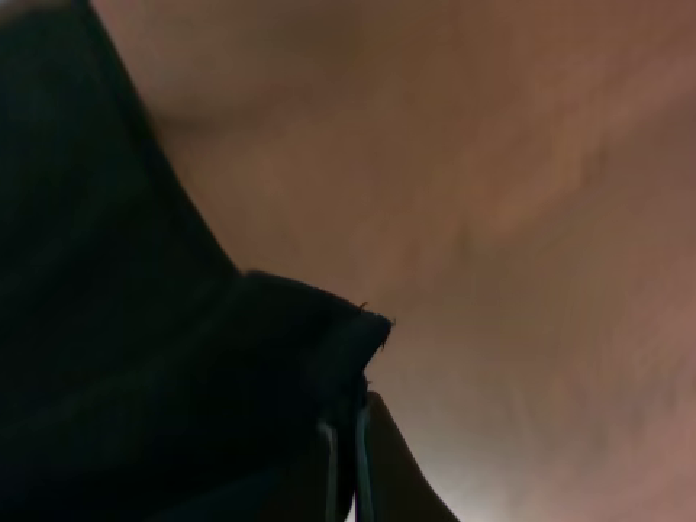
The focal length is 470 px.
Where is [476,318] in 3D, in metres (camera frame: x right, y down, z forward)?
(0.094, 0.042, 0.344)

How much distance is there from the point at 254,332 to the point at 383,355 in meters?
0.094

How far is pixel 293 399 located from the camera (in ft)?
1.075

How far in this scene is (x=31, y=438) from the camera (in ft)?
1.038

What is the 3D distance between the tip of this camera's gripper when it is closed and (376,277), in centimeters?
25.0

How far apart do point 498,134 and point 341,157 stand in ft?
0.391

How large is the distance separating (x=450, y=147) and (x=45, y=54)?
0.302 metres

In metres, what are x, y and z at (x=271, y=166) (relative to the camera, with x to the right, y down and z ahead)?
(-0.056, -0.070, 0.345)

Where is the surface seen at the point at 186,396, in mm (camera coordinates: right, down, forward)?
(-113, 94, 327)

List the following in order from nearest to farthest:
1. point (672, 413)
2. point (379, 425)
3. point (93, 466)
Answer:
point (379, 425) < point (93, 466) < point (672, 413)

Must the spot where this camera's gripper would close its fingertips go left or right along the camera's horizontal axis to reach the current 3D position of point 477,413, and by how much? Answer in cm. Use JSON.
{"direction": "right", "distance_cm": 9.5}

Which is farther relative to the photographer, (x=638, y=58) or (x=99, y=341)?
(x=638, y=58)

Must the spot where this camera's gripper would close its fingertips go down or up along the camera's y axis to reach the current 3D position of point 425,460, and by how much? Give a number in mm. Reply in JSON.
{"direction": "down", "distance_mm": 108}

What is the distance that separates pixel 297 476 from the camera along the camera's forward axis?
0.067 meters

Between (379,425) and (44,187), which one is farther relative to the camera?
(44,187)

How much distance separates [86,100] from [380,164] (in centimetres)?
21.7

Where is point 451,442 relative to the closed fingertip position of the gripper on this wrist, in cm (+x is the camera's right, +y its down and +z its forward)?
(7.5, 9.7, 24.4)

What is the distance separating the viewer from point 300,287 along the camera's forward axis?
33.9 centimetres

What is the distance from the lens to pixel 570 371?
0.345 m

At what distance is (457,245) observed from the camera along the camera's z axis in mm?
347

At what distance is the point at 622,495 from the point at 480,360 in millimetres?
143

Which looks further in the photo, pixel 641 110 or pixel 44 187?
pixel 641 110

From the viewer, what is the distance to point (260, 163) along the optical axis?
34.5 cm

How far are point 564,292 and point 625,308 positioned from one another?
4.8 cm

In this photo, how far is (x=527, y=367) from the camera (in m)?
0.344

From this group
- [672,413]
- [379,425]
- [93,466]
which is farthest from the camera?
[672,413]

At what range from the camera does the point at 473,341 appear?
13.51 inches
